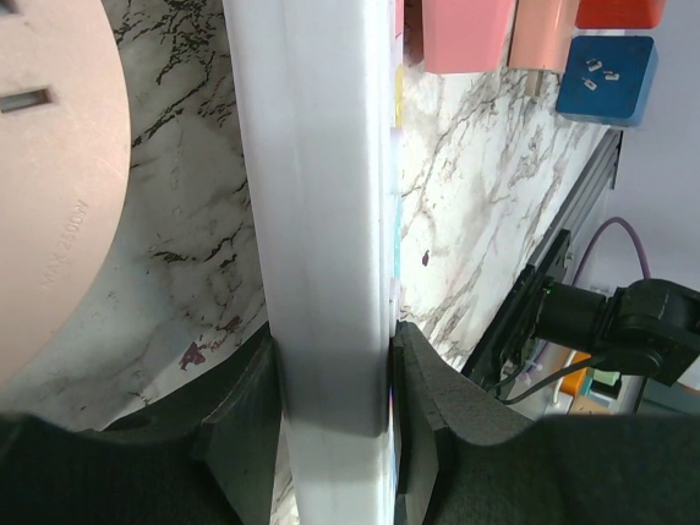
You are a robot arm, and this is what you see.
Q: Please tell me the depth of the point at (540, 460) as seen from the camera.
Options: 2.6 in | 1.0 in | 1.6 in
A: 1.6 in
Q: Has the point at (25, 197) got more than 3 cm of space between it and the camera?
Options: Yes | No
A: Yes
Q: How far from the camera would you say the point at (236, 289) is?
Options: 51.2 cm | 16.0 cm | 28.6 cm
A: 16.0 cm
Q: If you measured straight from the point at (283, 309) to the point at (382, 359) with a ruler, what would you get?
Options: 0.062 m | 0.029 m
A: 0.029 m
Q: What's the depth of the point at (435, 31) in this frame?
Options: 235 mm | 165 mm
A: 165 mm
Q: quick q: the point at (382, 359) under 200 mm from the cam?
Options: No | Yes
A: Yes
